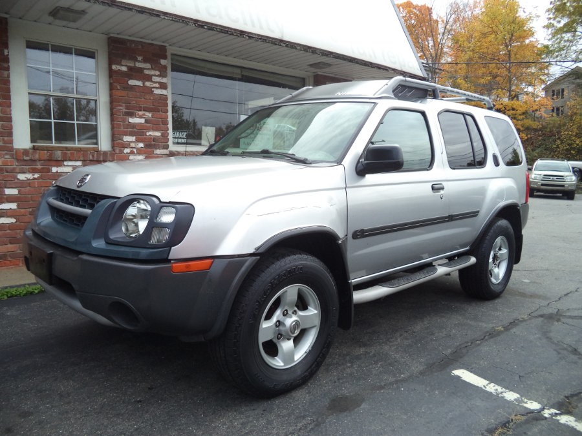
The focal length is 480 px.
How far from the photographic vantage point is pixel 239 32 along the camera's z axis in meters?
6.40

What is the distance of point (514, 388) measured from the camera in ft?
9.96

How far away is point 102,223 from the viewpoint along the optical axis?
254 cm

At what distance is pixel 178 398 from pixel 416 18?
3347 centimetres

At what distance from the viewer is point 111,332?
3805 millimetres

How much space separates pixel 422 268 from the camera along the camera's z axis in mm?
4254

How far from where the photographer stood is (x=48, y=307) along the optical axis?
445cm

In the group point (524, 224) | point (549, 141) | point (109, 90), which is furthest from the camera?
point (549, 141)

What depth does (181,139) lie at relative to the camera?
7.49m

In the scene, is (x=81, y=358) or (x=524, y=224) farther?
(x=524, y=224)

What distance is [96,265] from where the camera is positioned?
2451mm

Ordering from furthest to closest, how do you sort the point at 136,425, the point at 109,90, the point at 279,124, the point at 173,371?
the point at 109,90
the point at 279,124
the point at 173,371
the point at 136,425

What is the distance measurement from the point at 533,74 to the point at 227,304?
30.3 meters

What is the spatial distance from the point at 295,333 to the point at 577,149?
31.5 meters

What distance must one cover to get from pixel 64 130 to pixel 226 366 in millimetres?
5031

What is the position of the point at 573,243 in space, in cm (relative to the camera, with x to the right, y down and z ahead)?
(497, 44, 849)

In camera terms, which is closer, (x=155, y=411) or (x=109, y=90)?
(x=155, y=411)

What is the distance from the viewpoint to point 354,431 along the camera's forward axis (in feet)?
8.30

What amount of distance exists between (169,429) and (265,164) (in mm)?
1639

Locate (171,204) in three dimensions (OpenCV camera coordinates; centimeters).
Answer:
(-61, -7, 244)

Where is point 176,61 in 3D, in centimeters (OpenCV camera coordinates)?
(-174, -238, 734)

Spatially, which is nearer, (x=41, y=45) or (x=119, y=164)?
(x=119, y=164)

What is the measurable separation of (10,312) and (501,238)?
4715 mm
